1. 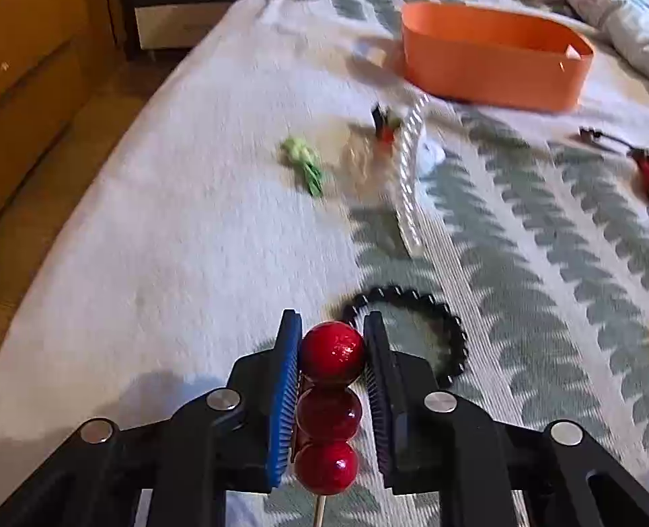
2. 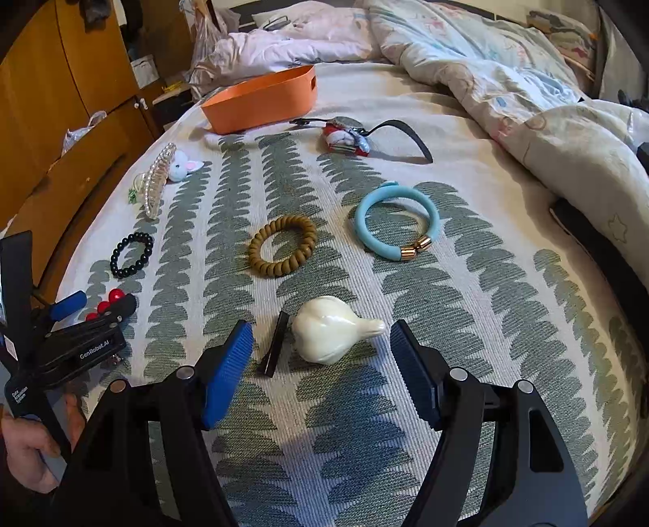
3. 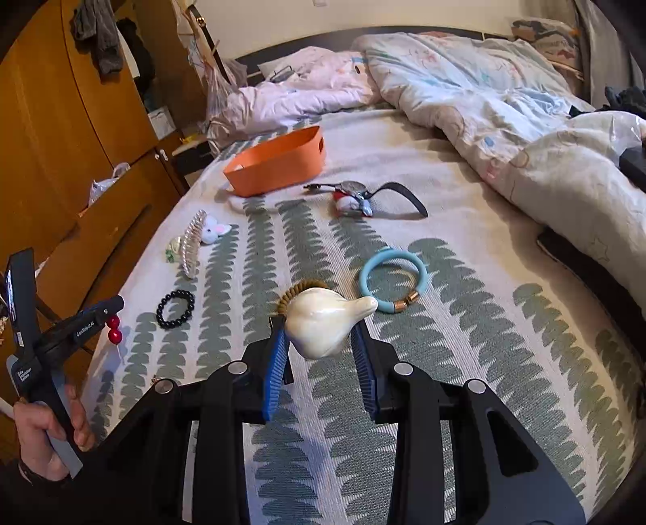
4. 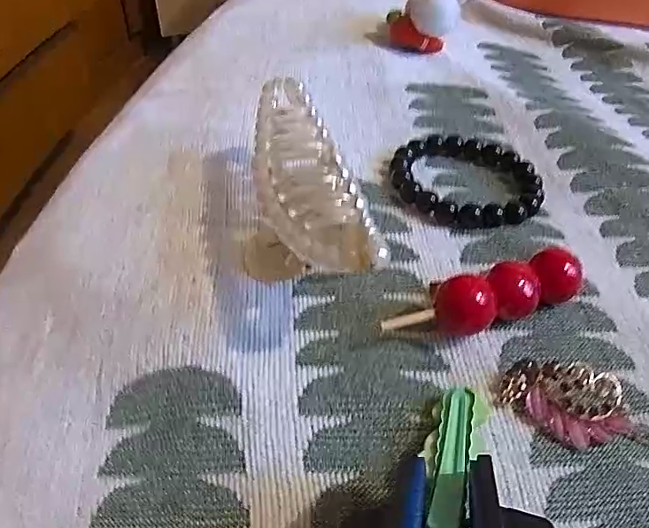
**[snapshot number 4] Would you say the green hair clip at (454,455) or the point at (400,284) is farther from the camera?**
The point at (400,284), I'd say.

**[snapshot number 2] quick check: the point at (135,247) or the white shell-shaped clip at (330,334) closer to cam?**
the white shell-shaped clip at (330,334)

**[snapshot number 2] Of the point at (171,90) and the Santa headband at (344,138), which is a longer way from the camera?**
The point at (171,90) is deeper.

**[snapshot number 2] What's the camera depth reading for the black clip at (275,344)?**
About 5.2 in.

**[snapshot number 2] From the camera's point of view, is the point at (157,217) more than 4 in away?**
yes

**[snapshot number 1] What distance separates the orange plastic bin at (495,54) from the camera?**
It's about 12.2 in away.

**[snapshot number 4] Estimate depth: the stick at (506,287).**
Maybe 6.4 in.

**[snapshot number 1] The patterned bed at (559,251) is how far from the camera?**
It's about 9.5 in away.

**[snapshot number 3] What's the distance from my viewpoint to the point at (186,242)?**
The depth is 13.4 in.

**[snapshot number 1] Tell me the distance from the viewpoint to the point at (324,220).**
Looks like 9.7 in.

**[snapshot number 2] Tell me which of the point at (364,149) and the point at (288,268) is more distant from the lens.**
Farther: the point at (364,149)

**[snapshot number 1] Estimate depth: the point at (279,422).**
Estimated at 2.9 in.

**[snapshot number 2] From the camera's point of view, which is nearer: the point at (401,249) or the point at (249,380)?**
The point at (249,380) is in front.

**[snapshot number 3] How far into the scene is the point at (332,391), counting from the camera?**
6.6 in from the camera.

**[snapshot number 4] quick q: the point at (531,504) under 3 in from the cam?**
no

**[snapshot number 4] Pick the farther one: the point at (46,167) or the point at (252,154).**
The farther one is the point at (46,167).

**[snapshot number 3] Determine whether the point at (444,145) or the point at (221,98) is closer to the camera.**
The point at (444,145) is closest.

